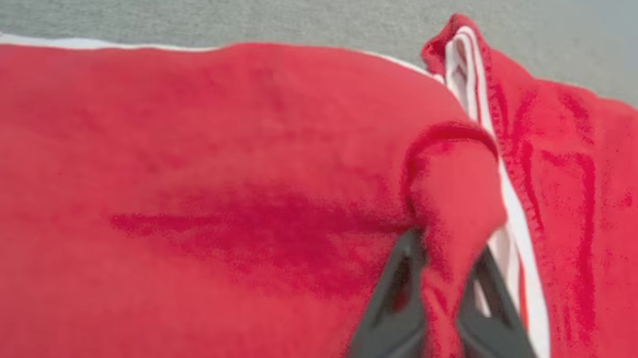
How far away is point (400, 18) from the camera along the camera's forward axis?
0.259 metres

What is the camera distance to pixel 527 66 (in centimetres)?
25.4

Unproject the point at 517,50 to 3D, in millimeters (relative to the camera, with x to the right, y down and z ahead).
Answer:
(99, -66, 262)

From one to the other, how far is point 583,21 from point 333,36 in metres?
0.166

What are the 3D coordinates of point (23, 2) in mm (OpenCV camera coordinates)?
(-103, -62, 221)

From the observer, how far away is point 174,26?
0.740 feet

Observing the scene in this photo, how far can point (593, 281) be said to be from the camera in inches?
6.21

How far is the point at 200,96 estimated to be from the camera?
181mm

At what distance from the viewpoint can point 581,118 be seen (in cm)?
20.1

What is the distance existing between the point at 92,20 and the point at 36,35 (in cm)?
1.9

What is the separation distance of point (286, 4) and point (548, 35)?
5.46 inches

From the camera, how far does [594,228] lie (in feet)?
0.556

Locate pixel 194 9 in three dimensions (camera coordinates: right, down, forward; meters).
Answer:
(-0.048, -0.067, 0.235)

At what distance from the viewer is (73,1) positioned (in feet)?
0.744

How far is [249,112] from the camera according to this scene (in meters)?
0.172
